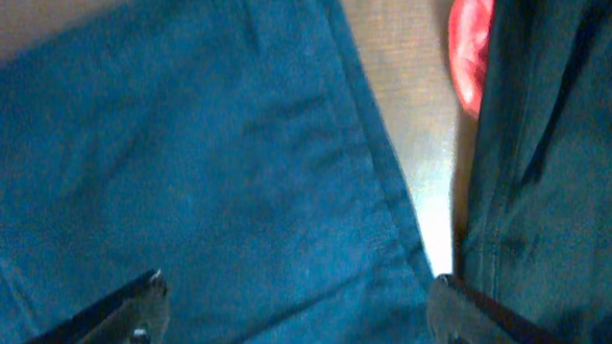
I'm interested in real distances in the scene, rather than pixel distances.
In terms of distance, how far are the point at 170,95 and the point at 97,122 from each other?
5.5cm

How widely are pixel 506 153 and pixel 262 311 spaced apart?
0.185m

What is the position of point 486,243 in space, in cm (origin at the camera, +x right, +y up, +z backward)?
(10.5, -4.1, -19.8)

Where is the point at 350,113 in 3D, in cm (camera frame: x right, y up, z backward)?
(2.7, 3.5, -20.2)

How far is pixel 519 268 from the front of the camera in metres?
0.196

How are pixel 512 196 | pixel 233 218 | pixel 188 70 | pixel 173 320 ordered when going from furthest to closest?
pixel 173 320, pixel 233 218, pixel 188 70, pixel 512 196

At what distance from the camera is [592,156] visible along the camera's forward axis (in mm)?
170

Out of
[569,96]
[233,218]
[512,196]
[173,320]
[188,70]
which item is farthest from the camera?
[173,320]

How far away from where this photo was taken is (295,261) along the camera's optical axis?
0.754 feet

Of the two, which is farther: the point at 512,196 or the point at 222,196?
the point at 222,196

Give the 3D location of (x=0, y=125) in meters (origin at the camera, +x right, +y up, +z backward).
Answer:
(-0.206, 0.031, -0.221)

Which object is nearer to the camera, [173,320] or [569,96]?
[569,96]

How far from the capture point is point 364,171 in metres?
0.211

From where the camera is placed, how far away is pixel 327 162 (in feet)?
0.692

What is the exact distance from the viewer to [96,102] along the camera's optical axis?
0.698 ft

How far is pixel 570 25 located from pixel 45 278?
356mm

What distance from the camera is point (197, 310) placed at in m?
0.245

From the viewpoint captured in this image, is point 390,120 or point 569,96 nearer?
point 569,96

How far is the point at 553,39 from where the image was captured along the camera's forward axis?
0.153m

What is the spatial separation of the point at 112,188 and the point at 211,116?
0.088m

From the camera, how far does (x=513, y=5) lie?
0.518 ft
